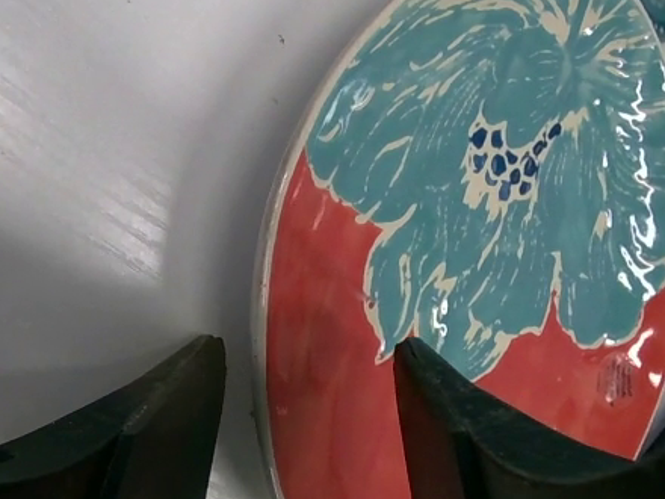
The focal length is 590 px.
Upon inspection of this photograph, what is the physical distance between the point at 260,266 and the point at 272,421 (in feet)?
0.120

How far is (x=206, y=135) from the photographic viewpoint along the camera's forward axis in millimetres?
143

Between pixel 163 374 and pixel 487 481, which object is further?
pixel 163 374

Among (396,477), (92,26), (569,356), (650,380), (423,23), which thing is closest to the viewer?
(92,26)

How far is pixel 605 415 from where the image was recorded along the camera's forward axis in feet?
0.791

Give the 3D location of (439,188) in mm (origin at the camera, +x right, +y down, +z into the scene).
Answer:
(31, -18, 176)

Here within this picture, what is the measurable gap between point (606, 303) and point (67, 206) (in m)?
0.205

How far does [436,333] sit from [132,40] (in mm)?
118

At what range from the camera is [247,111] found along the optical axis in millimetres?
148

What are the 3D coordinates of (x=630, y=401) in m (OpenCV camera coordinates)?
(0.127, 0.064, 0.246)

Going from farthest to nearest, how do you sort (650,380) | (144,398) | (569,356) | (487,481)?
(650,380) → (569,356) → (144,398) → (487,481)

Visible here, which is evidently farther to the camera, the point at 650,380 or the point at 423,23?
the point at 650,380

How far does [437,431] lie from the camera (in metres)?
0.100

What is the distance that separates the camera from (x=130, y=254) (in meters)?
0.134

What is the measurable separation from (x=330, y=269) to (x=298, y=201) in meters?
0.025

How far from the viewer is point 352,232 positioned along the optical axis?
0.155m

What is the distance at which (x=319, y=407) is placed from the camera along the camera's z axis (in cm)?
15.3

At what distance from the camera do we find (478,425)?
8.8 cm

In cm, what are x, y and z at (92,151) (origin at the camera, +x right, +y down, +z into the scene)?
(-5.1, -2.1, 12.7)

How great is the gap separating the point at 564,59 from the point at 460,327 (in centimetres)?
9.4

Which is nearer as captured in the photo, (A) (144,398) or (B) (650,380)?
(A) (144,398)

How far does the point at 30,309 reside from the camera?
122 millimetres

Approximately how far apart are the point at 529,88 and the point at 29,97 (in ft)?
0.479
